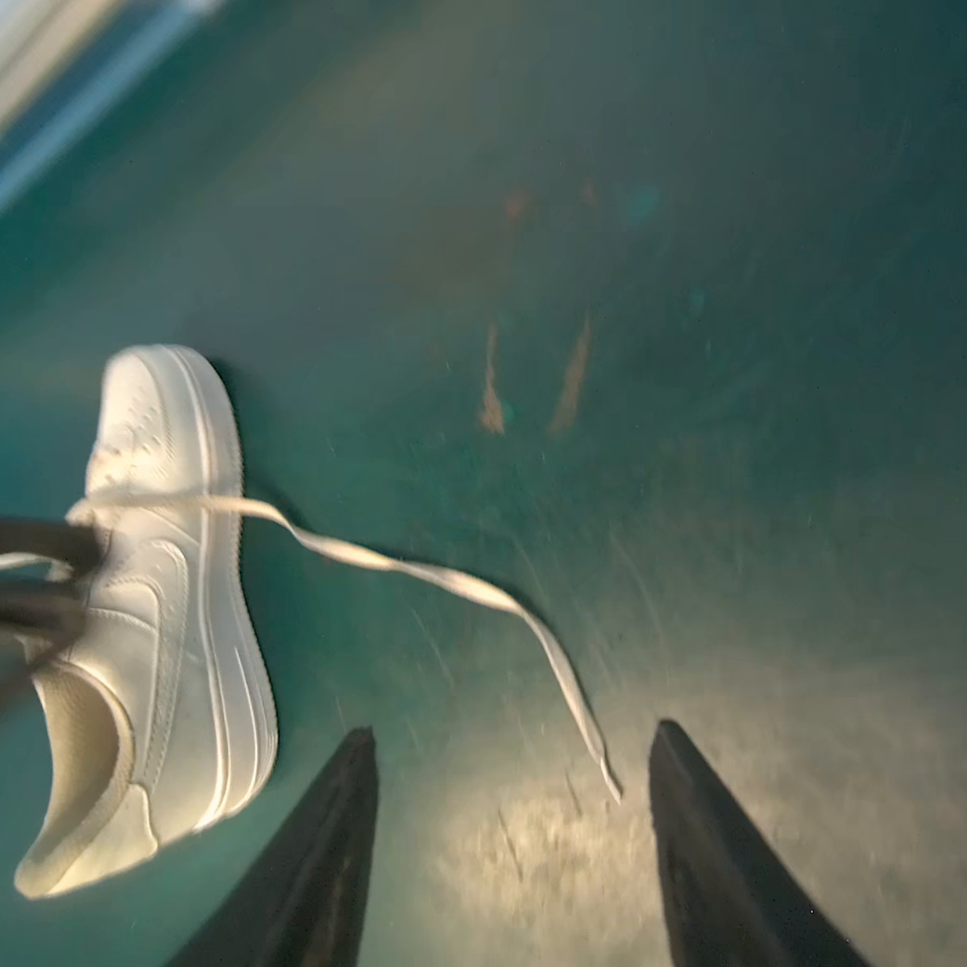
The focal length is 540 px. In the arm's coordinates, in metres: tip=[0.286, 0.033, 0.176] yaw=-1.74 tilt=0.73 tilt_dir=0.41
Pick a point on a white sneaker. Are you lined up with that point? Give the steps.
White sneaker: pixel (156, 693)
Going straight down, the gripper lands at: (658, 605)
Offset right in the image: about -0.242 m
Offset up in the image: about -0.048 m
Image right, in the arm's axes = (cos(yaw), sin(yaw)) = (cos(-1.74), sin(-1.74)) = (-0.168, -0.986)
Image up, in the arm's axes = (-sin(yaw), cos(yaw)) = (0.986, -0.168)
Move = offset right * image right + offset up * image up = -0.242 * (-0.168, -0.986) + (-0.048) * (0.986, -0.168) = (-0.007, 0.247) m
Target = tip + move = (0.286, 0.033) + (-0.007, 0.247) = (0.279, 0.280) m
Distance to move = sqrt((-0.007)^2 + 0.247^2) = 0.247 m
Lined up (within 0.02 m)? 0.247 >= 0.02, so no
